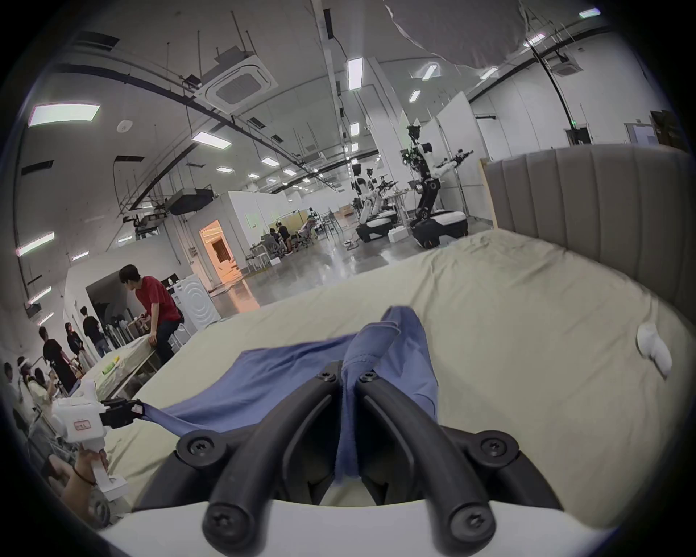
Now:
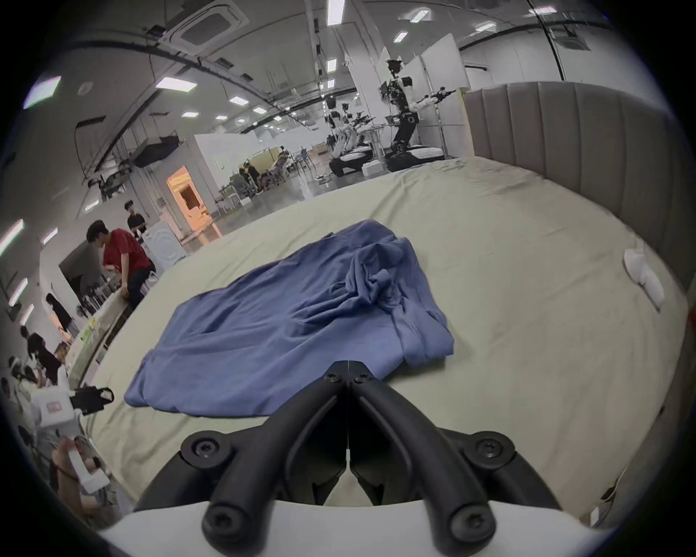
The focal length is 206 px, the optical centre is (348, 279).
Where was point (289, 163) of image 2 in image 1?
[318, 225]
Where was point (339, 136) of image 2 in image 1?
[365, 202]
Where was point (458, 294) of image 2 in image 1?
[480, 409]
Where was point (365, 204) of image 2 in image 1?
[400, 298]
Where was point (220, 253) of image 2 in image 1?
[255, 330]
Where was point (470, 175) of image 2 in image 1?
[496, 258]
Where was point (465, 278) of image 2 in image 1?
[488, 392]
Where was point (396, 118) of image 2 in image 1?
[419, 184]
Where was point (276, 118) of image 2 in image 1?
[305, 179]
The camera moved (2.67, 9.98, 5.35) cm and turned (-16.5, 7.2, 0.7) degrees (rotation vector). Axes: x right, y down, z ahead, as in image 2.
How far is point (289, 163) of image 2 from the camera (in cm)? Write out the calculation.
Same point in image 1: (318, 225)
Lens distortion: too large to triangulate
Depth ≈ 597.9 cm
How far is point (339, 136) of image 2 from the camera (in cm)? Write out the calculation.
Same point in image 1: (365, 202)
Lens distortion: too large to triangulate
Depth ≈ 325.6 cm
